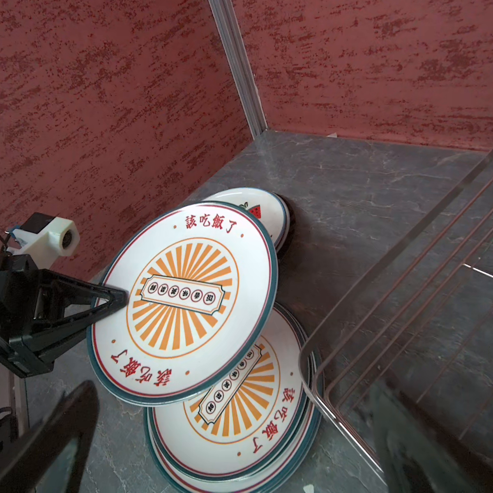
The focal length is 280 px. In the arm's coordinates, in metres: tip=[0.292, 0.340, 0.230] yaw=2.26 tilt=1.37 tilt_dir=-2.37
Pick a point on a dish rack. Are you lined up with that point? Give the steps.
Dish rack: pixel (485, 315)
Where the gripper would land if lowered straight down: below the picture
Error right in the picture ≈ 0.185 m
Error up in the picture ≈ 0.121 m
Picture right, in the arm's axes = (cos(yaw), sin(yaw)) = (cos(2.26), sin(2.26)) = (-0.636, 0.772)
Picture up, in the arm's axes = (-sin(yaw), cos(yaw)) = (-0.772, -0.636)
Move = error right × picture right + error up × picture up = 0.185 × (-0.636, 0.772) + 0.121 × (-0.772, -0.636) = (-0.211, 0.066) m
Goal = tip + move = (0.292, 0.340) + (-0.211, 0.066) = (0.081, 0.406) m
Length of the move = √((-0.211)² + 0.066²) = 0.221 m
Lined up (within 0.02 m)? 0.221 ≥ 0.02, so no
